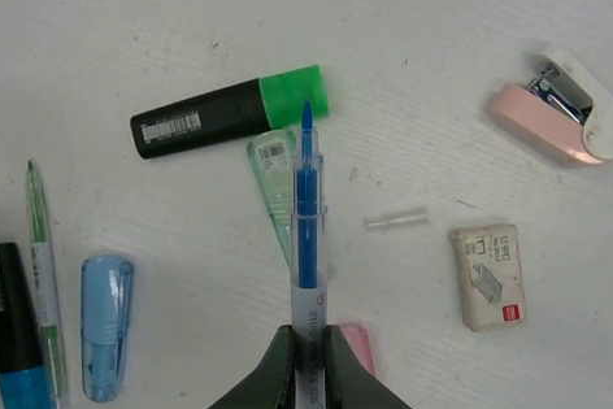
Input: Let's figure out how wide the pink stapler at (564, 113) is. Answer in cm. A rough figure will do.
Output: 5 centimeters
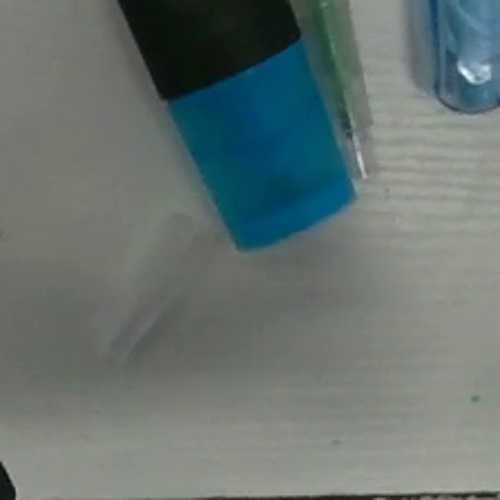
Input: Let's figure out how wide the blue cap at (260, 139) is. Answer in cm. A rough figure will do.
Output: 3 centimeters
